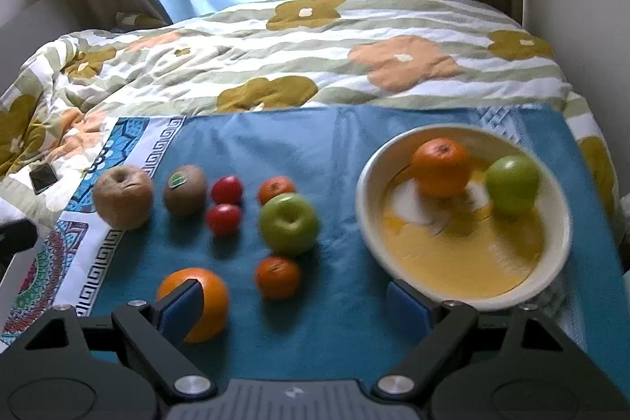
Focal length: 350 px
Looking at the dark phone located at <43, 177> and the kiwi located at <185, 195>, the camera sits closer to the kiwi.
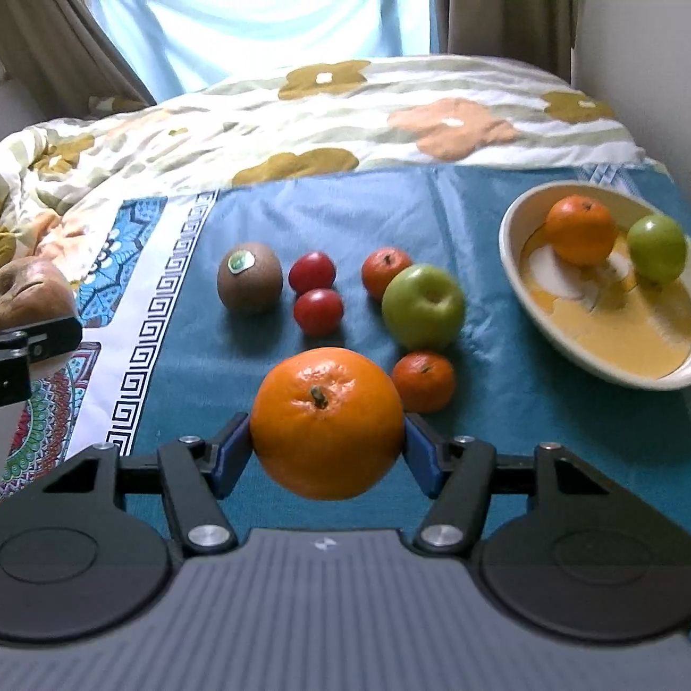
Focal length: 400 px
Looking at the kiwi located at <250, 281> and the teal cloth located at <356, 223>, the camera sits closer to the kiwi.
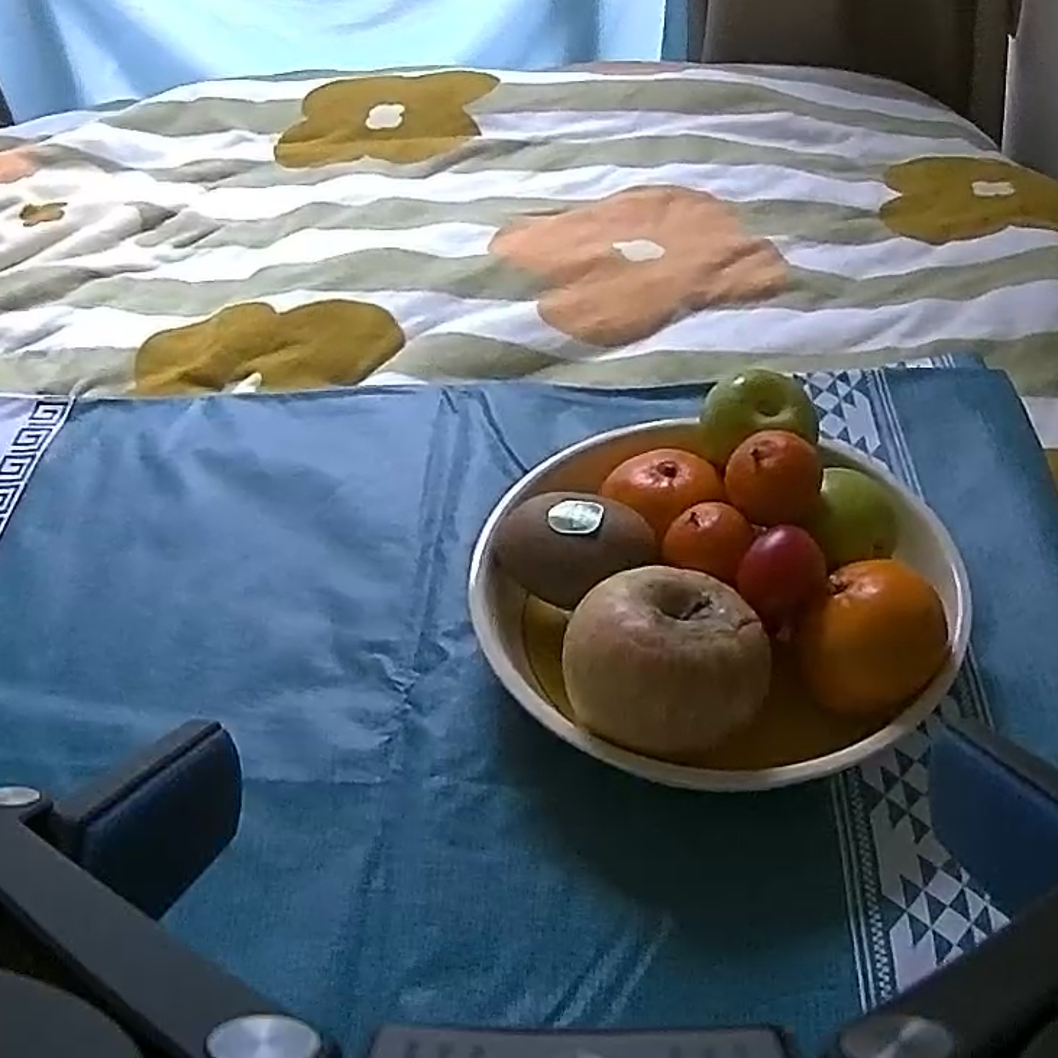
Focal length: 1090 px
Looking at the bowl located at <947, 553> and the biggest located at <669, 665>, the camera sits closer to the biggest.
